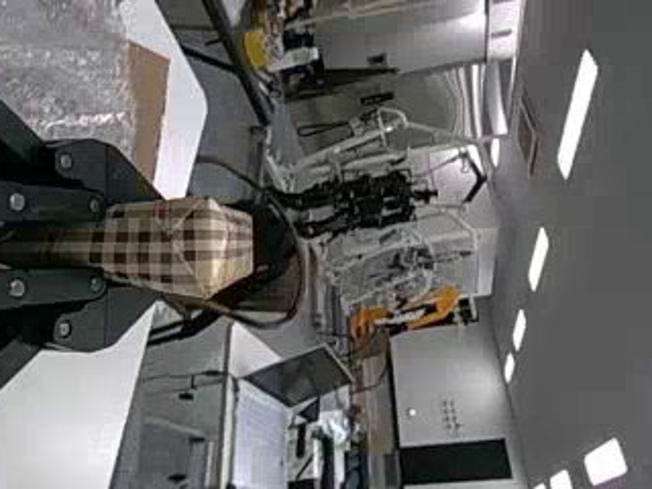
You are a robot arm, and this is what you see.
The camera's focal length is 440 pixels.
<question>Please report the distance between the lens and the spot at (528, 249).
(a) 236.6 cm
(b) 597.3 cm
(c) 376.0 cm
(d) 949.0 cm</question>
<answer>b</answer>
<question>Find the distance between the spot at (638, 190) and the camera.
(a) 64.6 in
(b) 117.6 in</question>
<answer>b</answer>
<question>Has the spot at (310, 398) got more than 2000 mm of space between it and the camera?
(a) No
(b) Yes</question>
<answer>a</answer>
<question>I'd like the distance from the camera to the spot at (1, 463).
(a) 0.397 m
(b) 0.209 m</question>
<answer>a</answer>
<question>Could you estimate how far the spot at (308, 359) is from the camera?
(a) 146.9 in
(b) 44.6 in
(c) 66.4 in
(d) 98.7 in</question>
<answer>b</answer>
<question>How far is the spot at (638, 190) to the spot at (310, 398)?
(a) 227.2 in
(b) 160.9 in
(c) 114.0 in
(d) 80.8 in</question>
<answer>c</answer>
